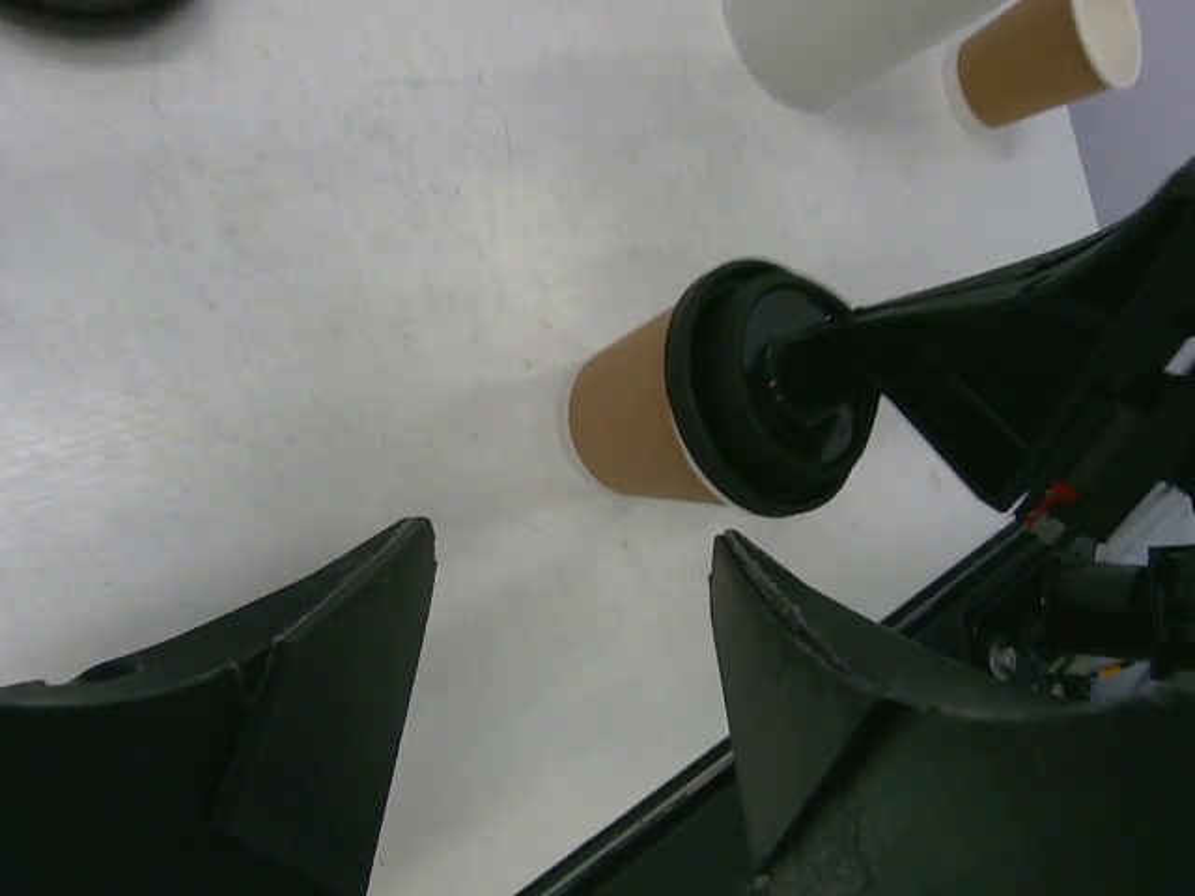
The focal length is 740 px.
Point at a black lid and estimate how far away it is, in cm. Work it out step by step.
Position in the image: (773, 428)
Edges: (727, 266), (812, 509)
Apparent size = sqrt((812 - 727)^2 + (509 - 266)^2) = 257 px
Actual size ≈ 8.6 cm
Distance = focal length * actual size / apparent size = 740 * 8.6 / 257 = 24.8 cm
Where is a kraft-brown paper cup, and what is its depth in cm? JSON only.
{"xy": [1052, 55], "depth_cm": 44.8}
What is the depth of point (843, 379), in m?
0.247
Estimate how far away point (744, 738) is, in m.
0.111
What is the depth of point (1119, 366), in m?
0.167
